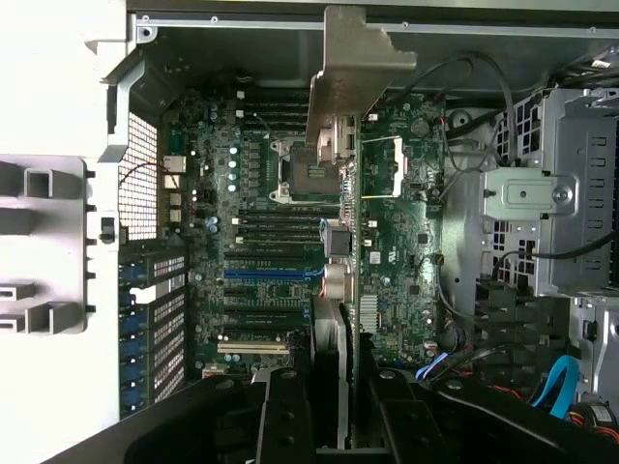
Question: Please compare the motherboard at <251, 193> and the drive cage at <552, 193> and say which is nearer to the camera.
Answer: drive cage

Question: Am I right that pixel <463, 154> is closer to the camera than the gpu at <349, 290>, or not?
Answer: No

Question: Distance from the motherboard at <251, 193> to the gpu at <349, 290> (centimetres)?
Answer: 30.0

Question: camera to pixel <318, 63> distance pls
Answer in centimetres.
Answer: 36.0

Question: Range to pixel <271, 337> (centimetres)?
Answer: 43.1

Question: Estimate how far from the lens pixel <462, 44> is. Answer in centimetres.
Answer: 30.2

